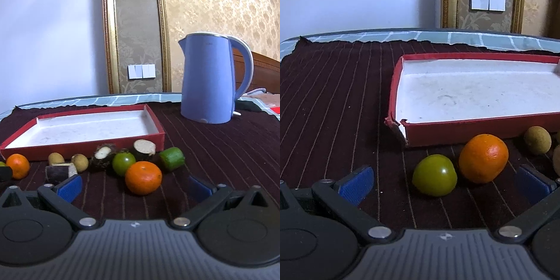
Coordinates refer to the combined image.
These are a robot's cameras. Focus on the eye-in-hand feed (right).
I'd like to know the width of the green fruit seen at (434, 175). about 1.3 inches
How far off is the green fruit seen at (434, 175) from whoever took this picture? about 6.2 inches
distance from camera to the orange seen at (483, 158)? about 6.5 inches
